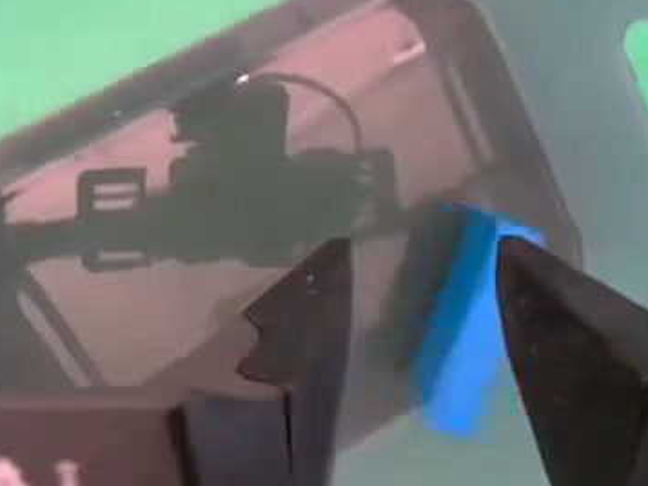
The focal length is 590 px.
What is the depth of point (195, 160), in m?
0.175
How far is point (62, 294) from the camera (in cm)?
17.0
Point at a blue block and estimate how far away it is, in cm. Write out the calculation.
Position in the image: (463, 349)
Edge pixels: (433, 426), (500, 215)
Span in pixels = sqrt((500 - 433)**2 + (426 - 215)**2) = 221 px
True span ~ 6.5 cm
Depth = focal length * true span / span in pixels = 590 * 6.5 / 221 = 17.4 cm
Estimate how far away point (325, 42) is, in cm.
18.1
